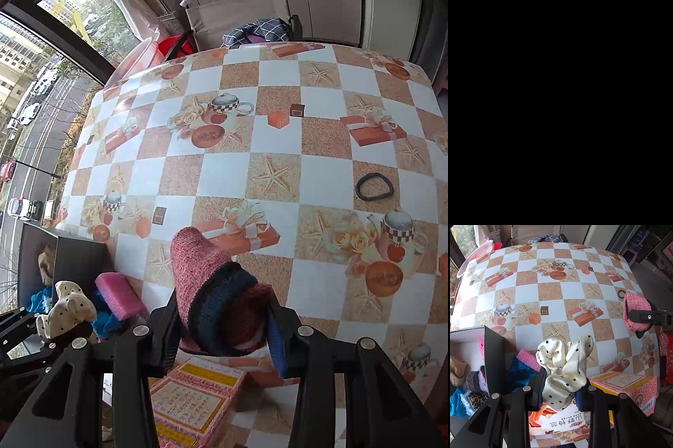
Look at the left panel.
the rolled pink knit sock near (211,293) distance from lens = 84 mm
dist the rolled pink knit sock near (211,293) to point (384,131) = 310 mm
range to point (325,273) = 221 mm
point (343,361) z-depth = 57 mm
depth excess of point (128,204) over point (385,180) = 130 mm
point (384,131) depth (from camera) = 216 mm
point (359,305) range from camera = 199 mm
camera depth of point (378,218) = 208 mm
